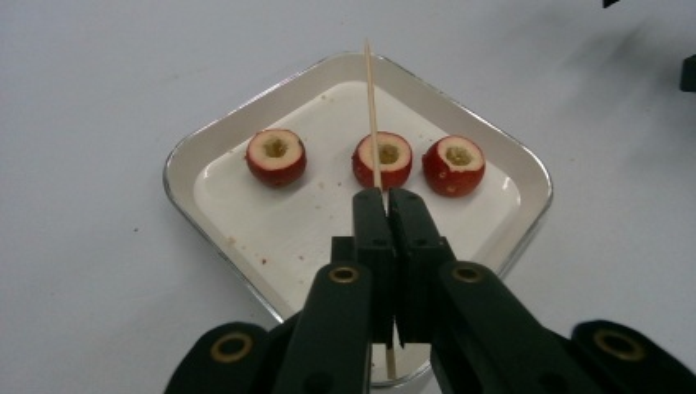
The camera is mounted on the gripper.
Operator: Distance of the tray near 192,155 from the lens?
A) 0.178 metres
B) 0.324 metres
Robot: A) 0.178 metres
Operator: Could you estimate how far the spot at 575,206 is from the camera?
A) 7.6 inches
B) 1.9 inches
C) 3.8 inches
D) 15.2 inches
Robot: A) 7.6 inches
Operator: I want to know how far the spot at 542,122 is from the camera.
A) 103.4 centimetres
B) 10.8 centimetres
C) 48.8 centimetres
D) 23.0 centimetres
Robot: D) 23.0 centimetres
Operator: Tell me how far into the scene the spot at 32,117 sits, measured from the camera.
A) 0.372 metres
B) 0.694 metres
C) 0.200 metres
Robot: C) 0.200 metres
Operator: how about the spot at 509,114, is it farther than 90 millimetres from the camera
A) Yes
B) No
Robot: A) Yes
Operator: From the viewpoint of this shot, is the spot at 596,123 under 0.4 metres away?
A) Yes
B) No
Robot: A) Yes
